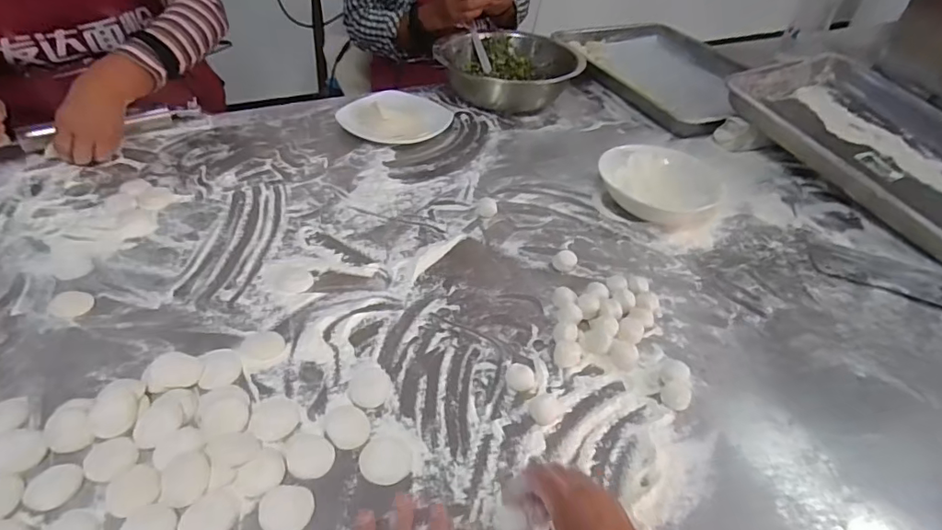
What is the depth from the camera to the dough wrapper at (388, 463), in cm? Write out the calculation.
Edges: (358, 460), (413, 460)
True span across the view ≈ 4.8 cm
Span in pixels = 413 − 358 = 55 px
Focal length ≈ 520 px
Distance from the camera = focal length × true span ÷ span in pixels = 520 × 4.8 ÷ 55 = 45.4 cm
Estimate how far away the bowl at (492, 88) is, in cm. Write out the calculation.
Edges: (442, 64), (585, 59)
True span across the view ≈ 29.5 cm
Span in pixels = √((585 − 442)² + (64 − 59)²) = 143 px
Distance from the camera = focal length × true span ÷ span in pixels = 520 × 29.5 ÷ 143 = 107.3 cm
